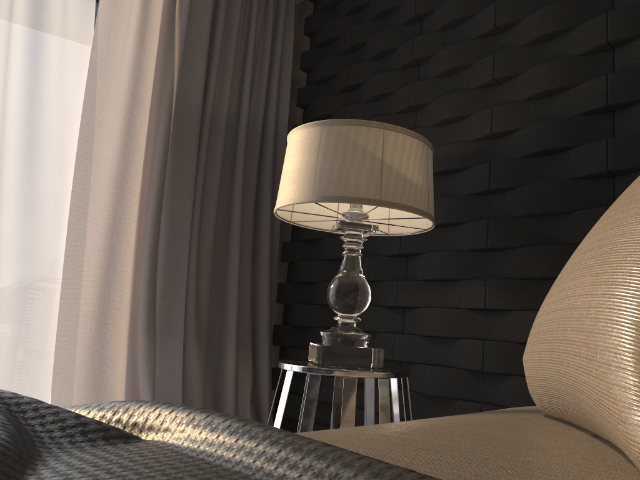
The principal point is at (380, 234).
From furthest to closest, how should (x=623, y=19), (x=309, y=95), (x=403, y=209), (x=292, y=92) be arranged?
1. (x=292, y=92)
2. (x=309, y=95)
3. (x=623, y=19)
4. (x=403, y=209)

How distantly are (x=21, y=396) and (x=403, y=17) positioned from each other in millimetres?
2266

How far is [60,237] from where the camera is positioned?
6.59ft

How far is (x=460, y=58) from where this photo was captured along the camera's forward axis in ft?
6.72

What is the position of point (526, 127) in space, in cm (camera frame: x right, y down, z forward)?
(48, -35, 180)

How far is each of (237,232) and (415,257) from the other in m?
0.87

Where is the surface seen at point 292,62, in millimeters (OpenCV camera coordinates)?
(-488, -957, 3065)

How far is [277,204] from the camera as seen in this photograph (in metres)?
1.50

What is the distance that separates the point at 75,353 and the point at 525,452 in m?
2.01

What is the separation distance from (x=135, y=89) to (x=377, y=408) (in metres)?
1.58

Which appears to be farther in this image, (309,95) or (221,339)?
(309,95)

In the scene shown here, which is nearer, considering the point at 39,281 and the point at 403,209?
the point at 403,209

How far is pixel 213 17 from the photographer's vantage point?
2613 millimetres

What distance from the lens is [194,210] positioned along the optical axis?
7.78 ft

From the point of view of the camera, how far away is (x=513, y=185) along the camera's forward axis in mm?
1801

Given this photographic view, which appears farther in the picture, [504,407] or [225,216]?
[225,216]

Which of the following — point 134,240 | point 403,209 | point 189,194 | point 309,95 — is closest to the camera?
point 403,209

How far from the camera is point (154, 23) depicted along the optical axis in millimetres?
2276

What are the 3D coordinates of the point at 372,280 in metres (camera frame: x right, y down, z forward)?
(-0.03, 0.18, 2.19)

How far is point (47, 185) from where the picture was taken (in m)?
1.97

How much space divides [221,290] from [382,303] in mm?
787

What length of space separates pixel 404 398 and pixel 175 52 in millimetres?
1765

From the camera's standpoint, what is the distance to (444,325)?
6.20 ft
